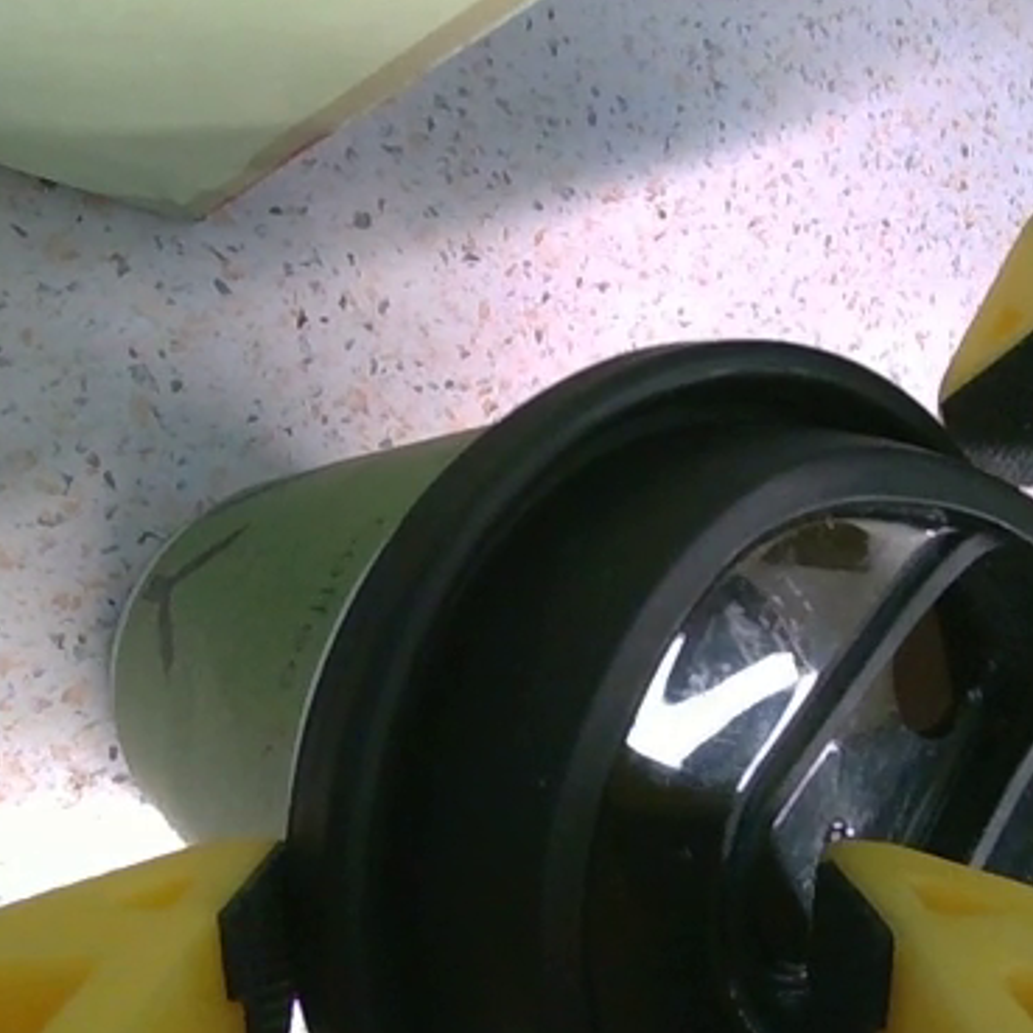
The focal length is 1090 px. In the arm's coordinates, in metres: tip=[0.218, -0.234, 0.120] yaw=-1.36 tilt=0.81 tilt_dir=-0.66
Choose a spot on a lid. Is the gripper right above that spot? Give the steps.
Lid: at (564, 751)
Going straight down, the gripper lands at: (549, 894)
Offset right in the image ≈ -0.007 m
Offset up in the image ≈ 0.015 m
Image right, in the arm's axes = (cos(yaw), sin(yaw)) = (cos(-1.36), sin(-1.36)) = (0.209, -0.978)
Image up, in the arm's axes = (-sin(yaw), cos(yaw)) = (0.978, 0.209)
Move = offset right × image right + offset up × image up = -0.007 × (0.209, -0.978) + 0.015 × (0.978, 0.209) = (0.013, 0.010) m
New position = tip + move = (0.218, -0.234) + (0.013, 0.010) = (0.231, -0.224) m
Distance to move = √(0.013² + 0.010²) = 0.016 m
Lined up (within 0.02 m)? 0.016 < 0.02, so yes
